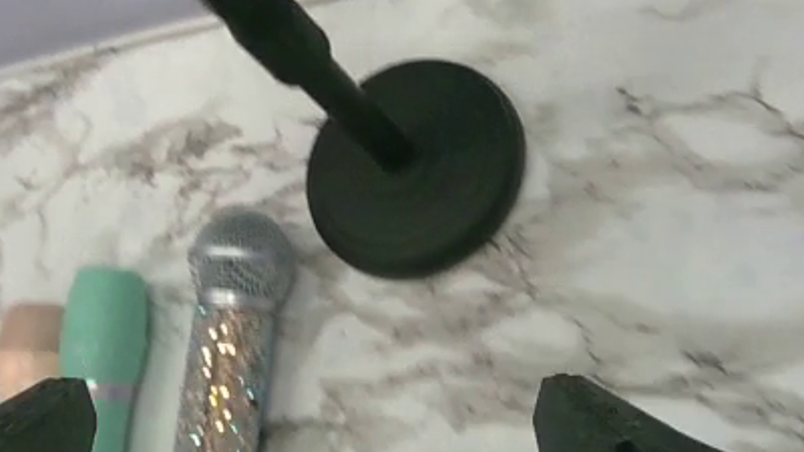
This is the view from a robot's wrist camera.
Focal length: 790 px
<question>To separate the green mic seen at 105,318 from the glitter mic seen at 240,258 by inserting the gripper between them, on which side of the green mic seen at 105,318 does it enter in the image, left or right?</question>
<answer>Right.</answer>
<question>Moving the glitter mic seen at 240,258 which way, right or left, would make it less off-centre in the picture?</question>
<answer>Right.</answer>
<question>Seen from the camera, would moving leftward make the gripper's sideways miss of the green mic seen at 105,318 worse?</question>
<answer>No.</answer>
